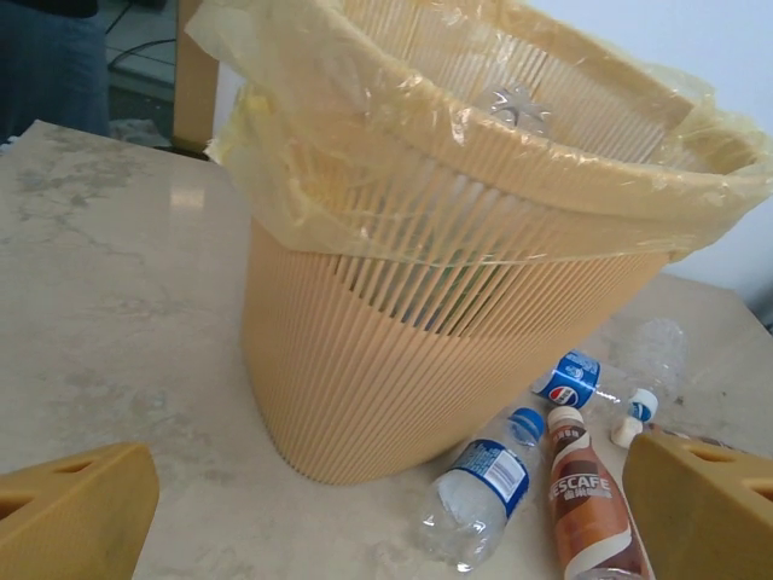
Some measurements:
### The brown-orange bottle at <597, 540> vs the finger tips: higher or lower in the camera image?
In the camera image, the brown-orange bottle at <597, 540> appears lower than the finger tips.

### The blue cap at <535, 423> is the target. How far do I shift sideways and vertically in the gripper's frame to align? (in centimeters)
Aligning the claw with the blue cap at <535, 423> in the end effector's frame takes 13.3 centimeters to the right and 21.7 centimeters down.

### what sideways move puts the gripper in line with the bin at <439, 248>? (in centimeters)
About 2.0 centimeters to the right.

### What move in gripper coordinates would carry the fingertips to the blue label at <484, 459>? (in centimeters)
The gripper should go 7.6 centimeters to the right, 20.1 centimeters down and 19.3 centimeters forward.

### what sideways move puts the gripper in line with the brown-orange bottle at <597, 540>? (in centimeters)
About 15.3 centimeters to the right.

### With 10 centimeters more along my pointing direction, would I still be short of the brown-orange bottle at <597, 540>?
Yes.

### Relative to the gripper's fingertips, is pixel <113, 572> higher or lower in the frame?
Pixel <113, 572> is lower in the frame.

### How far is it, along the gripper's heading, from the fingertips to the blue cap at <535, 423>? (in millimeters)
About 250 millimeters.

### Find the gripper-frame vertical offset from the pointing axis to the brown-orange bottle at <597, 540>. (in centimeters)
Go 23.9 centimeters down.

